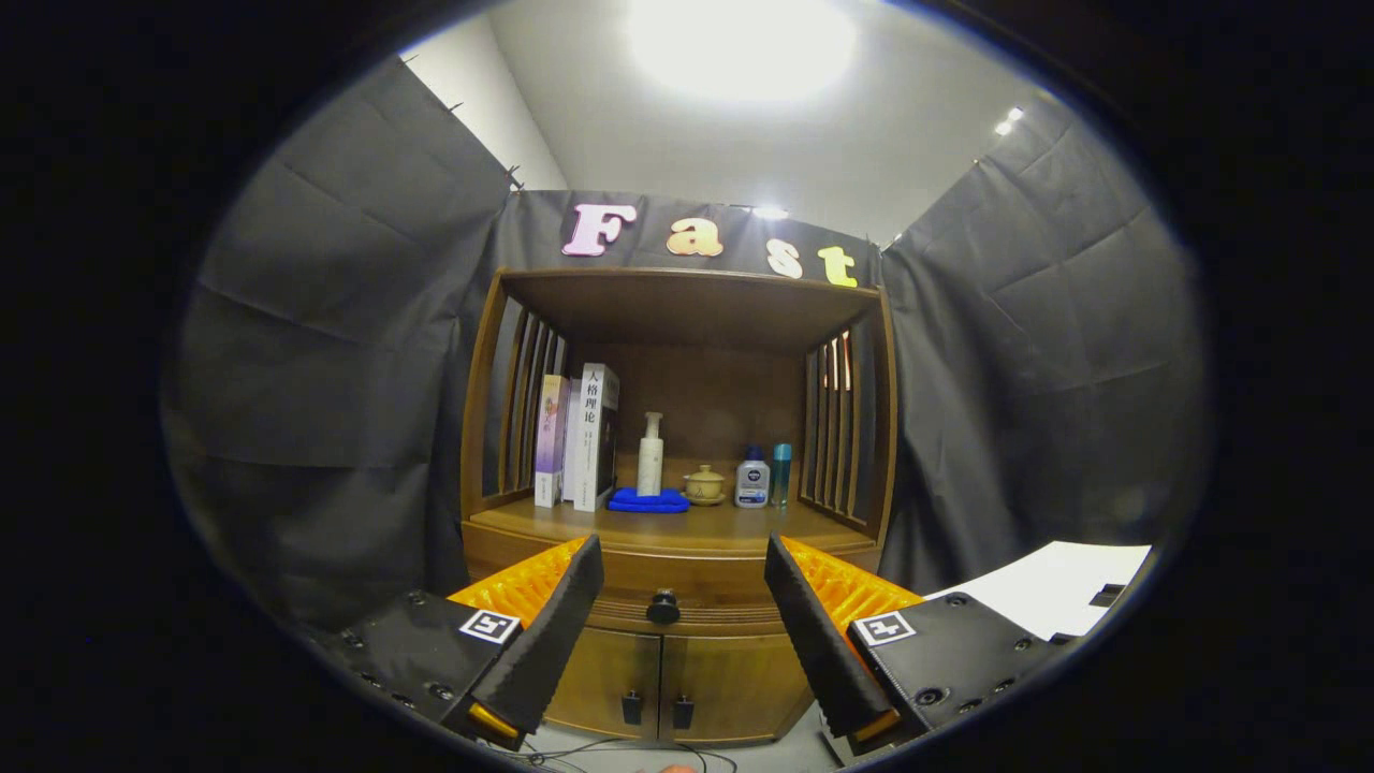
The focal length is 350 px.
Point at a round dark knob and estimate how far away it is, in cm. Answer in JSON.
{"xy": [666, 613], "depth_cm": 31.2}
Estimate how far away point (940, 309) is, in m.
1.128
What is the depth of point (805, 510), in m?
0.609
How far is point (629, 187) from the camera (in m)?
2.224
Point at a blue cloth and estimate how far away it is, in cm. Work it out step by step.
Pixel: (670, 502)
Opposite edges: (611, 498), (688, 502)
Apparent span = √((688 - 611)² + (502 - 498)²) = 77 px
Real span ≈ 13.0 cm
Distance from the camera = focal length × real span / apparent span = 350 × 13.0 / 77 = 59.1 cm
